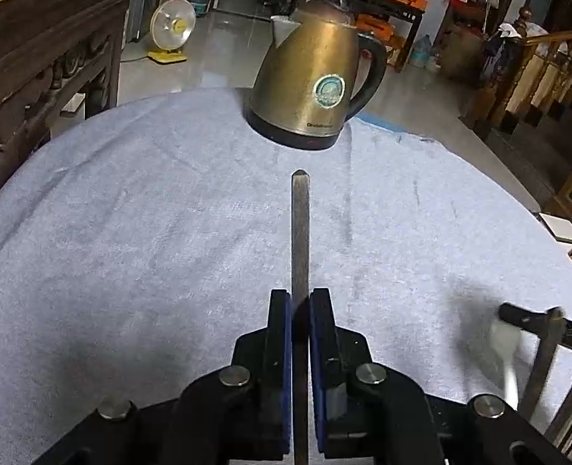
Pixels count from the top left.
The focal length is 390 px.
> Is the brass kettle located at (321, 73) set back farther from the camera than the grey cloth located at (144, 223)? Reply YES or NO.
YES
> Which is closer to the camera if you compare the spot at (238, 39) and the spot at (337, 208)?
The spot at (337, 208)
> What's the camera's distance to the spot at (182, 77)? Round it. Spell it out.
Eighty-four inches
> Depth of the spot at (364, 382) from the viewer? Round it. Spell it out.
Three inches
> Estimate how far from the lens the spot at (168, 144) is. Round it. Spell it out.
Nineteen inches
